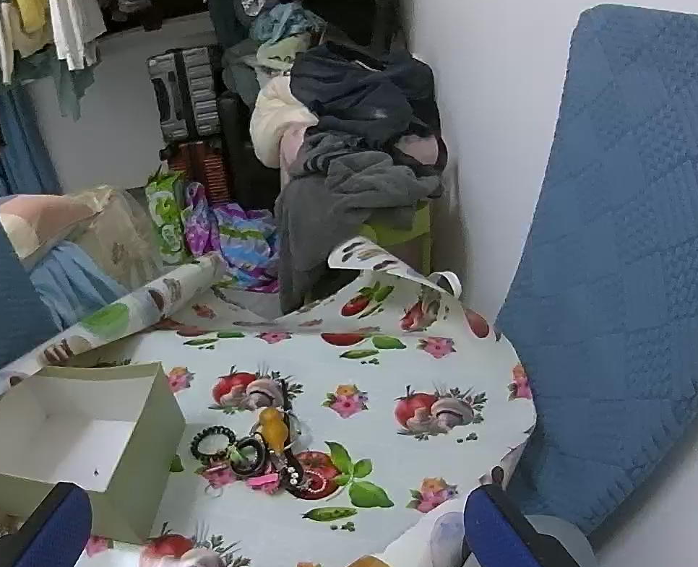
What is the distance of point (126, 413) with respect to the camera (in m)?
0.505

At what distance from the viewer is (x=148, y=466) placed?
398mm

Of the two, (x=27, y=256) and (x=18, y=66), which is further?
(x=18, y=66)

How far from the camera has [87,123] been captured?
7.017ft

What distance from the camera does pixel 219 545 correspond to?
1.235ft

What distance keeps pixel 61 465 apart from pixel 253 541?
0.286 meters

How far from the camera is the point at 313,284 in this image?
1.122 m

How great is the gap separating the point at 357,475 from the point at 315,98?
1048 mm

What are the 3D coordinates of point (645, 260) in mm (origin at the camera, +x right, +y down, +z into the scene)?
(265, -32, 331)

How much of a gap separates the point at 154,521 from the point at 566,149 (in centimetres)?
62.8

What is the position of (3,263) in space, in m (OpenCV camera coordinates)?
(-0.515, -0.054, 0.526)

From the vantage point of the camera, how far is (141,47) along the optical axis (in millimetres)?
1929

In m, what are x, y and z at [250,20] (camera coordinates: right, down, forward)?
(-0.365, -1.162, 1.658)

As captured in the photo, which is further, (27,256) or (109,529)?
(27,256)

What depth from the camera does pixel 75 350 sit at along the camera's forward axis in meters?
0.518

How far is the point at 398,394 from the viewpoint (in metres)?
0.569

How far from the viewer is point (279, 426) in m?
0.478

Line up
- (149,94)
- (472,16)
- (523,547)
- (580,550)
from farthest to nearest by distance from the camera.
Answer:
(149,94), (472,16), (580,550), (523,547)

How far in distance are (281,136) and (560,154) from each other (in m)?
1.020

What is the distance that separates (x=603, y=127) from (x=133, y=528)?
2.050 feet

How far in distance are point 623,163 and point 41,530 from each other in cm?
47.7

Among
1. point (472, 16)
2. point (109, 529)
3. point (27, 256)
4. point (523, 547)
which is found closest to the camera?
point (523, 547)

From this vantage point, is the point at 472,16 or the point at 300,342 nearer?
the point at 300,342
